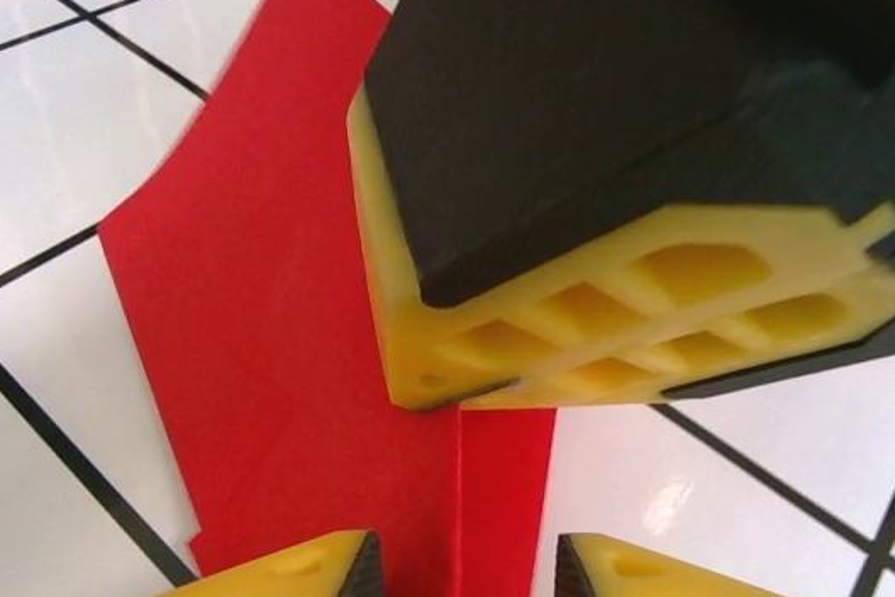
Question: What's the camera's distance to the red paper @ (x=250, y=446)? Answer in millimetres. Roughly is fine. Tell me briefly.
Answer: The distance between the lens and the red paper @ (x=250, y=446) is 139 mm.

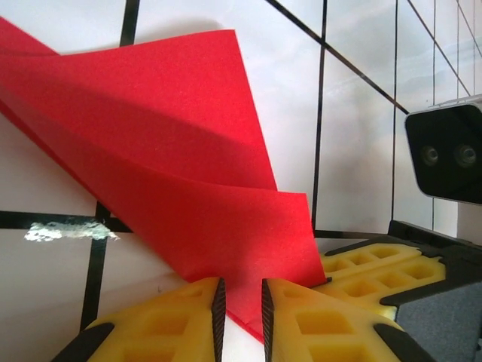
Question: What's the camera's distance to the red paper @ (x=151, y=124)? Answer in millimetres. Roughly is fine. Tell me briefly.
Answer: The distance between the lens and the red paper @ (x=151, y=124) is 88 mm.

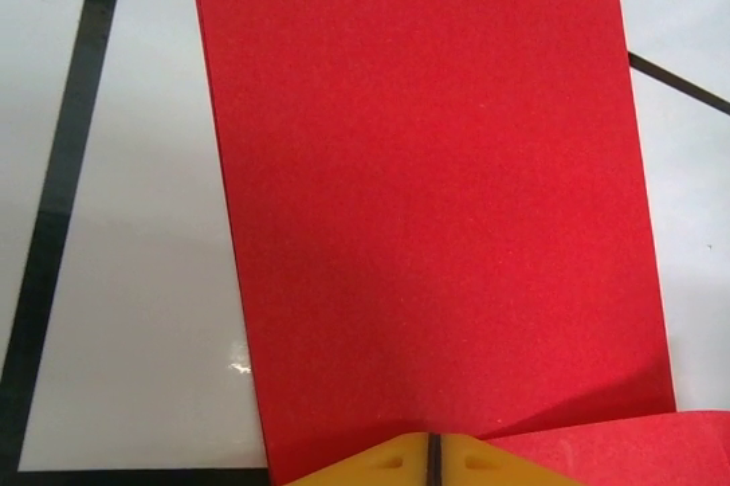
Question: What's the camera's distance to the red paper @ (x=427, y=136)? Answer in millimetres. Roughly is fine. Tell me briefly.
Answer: The distance between the lens and the red paper @ (x=427, y=136) is 103 mm.

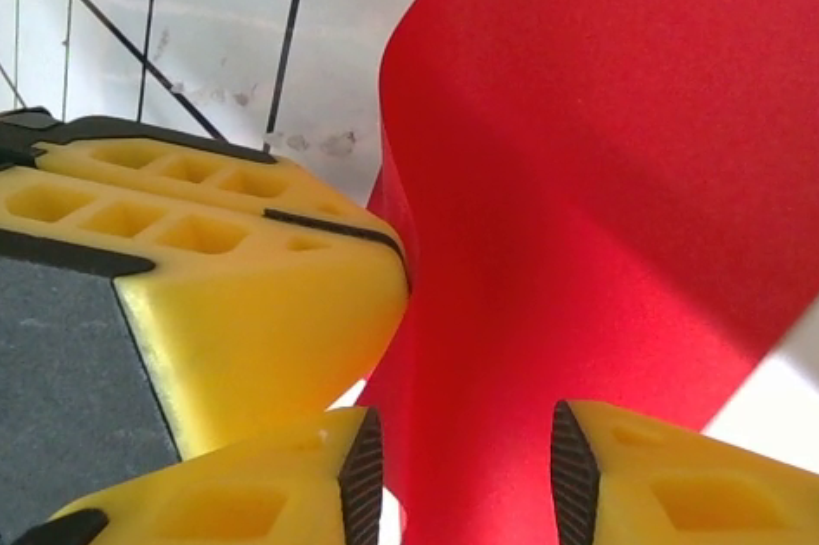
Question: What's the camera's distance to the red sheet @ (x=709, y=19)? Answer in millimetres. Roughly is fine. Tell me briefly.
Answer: The distance between the lens and the red sheet @ (x=709, y=19) is 107 mm.

